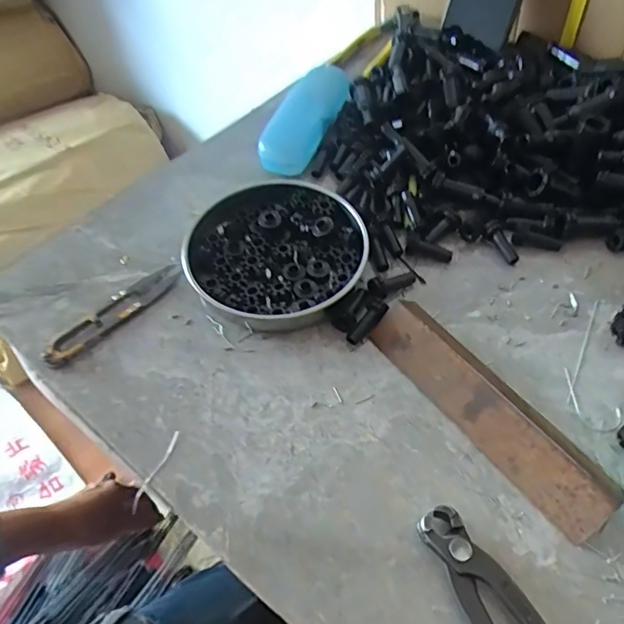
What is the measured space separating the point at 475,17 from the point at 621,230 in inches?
14.61

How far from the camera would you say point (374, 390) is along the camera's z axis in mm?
374

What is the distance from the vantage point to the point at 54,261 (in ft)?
1.529

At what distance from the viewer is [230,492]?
0.336 metres

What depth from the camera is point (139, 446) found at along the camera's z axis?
35.7 cm

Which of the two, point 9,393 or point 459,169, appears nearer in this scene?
point 459,169

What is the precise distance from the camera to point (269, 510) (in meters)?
0.329

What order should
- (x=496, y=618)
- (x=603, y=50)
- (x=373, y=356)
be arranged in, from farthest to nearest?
(x=603, y=50) → (x=373, y=356) → (x=496, y=618)

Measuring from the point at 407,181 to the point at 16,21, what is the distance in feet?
3.893

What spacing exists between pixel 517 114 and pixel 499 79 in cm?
7.3

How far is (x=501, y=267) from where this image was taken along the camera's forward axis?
1.439ft

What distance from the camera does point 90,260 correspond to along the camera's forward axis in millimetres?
465

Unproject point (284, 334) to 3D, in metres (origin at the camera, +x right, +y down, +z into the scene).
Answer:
(-0.021, 0.017, 0.402)

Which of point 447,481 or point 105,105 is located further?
point 105,105

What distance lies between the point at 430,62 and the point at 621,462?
1.458 ft

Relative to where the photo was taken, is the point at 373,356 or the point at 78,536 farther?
the point at 78,536

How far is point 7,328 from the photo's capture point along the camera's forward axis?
0.418m

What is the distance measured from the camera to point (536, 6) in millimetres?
604

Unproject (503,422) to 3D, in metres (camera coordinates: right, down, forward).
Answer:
(0.120, 0.069, 0.336)

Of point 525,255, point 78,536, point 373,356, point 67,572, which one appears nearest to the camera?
point 373,356

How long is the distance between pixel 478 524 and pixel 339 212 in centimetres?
25.6

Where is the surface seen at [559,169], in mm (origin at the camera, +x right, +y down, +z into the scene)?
(218, -125, 472)

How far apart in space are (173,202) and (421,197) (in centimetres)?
21.5
